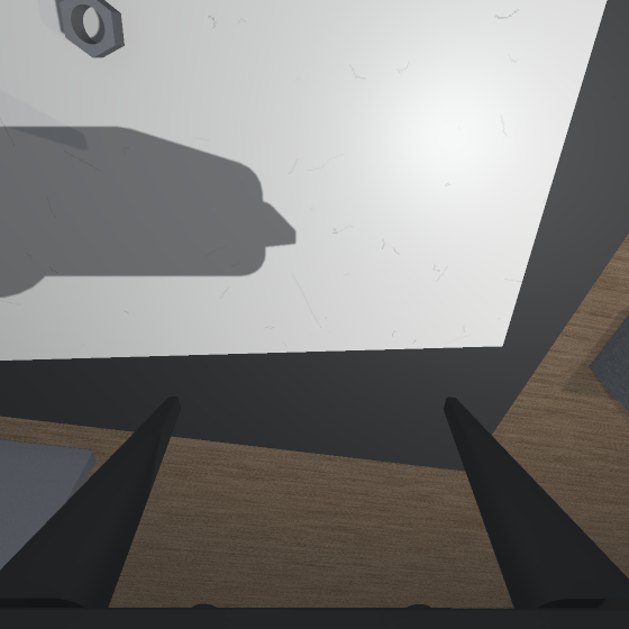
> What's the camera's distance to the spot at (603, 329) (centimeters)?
About 110cm.
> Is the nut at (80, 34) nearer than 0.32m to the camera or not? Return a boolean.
True
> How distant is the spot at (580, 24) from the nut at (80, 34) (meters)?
About 0.21m.
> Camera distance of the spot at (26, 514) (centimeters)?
About 115cm.
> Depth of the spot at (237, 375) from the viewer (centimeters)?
About 27cm.
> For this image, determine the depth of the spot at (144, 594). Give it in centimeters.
About 199cm.
